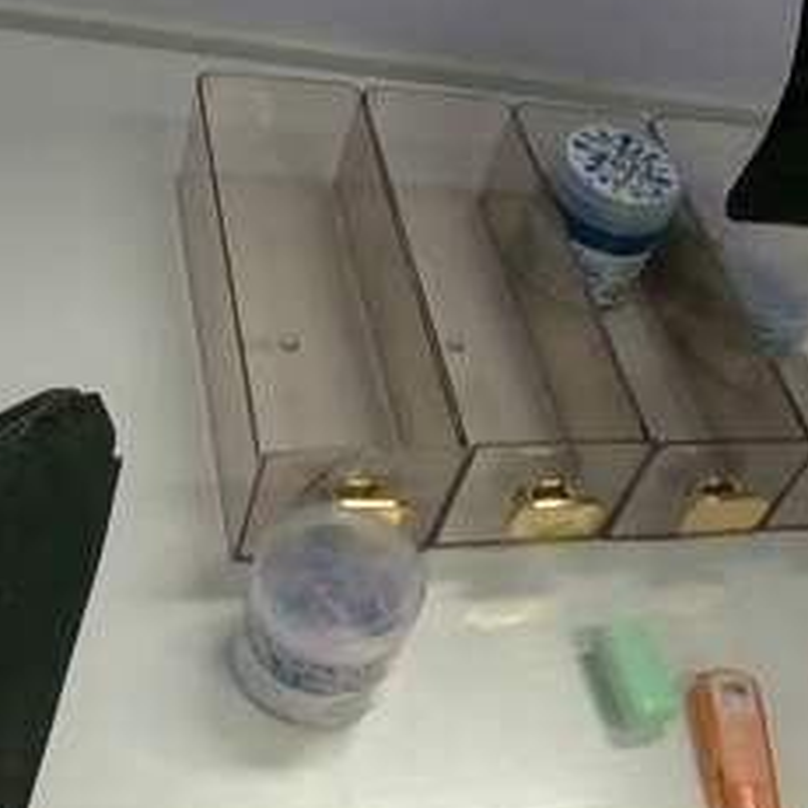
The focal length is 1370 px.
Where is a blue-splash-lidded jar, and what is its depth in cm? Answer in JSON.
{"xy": [613, 183], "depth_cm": 64.4}
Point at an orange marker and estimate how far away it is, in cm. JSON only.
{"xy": [722, 701], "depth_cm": 52.3}
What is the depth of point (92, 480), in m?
0.146
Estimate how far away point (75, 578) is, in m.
0.141
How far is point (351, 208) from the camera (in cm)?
65.7
